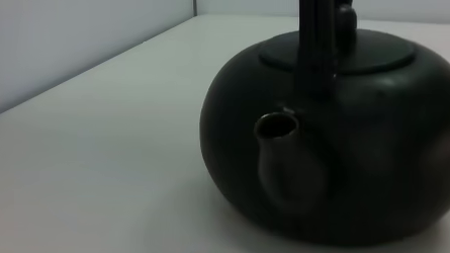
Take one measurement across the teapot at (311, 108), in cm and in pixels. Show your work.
True size ≈ 11.7 cm
Edge pixels: (213, 180), (405, 40)
Size in pixels = √((405 − 213)² + (180 − 40)²) = 238 px
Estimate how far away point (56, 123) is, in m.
0.488
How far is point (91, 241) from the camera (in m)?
0.327
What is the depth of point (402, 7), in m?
0.688
